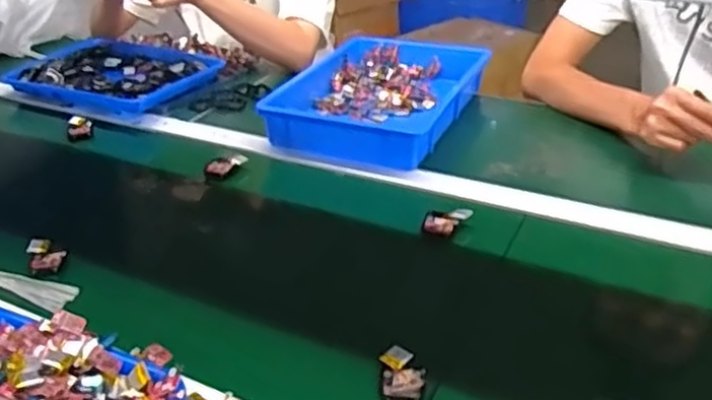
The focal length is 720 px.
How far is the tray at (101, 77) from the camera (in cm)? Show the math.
Opposite edges: (4, 81), (222, 62)
Physical size ~ 38.9 cm
Apparent size = sqrt((222 - 4)**2 + (81 - 62)**2) = 219 px
Depth = focal length * physical size / apparent size = 720 * 38.9 / 219 = 127.9 cm
